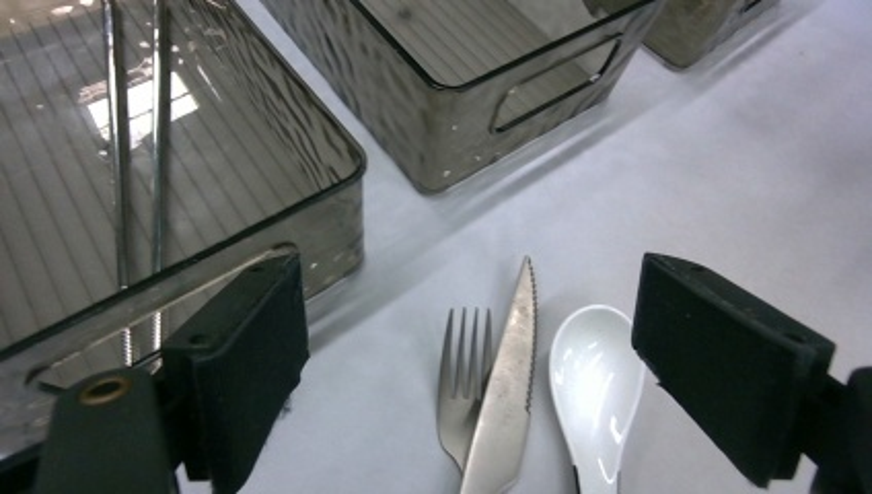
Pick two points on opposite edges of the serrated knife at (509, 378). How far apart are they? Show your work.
Real size ≈ 1.7 cm
Opposite edges: (490, 374), (530, 384)
Size in the image = √((530 - 490)² + (384 - 374)²) = 41 px
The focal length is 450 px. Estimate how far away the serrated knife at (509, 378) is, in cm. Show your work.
Distance = focal length × real size / size in the image = 450 × 1.7 / 41 = 18.7 cm
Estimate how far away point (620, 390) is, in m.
0.202
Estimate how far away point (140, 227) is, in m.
0.212
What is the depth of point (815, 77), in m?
0.321
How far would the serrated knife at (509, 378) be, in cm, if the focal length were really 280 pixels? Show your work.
Distance = focal length × real size / size in the image = 280 × 1.7 / 41 = 11.6 cm
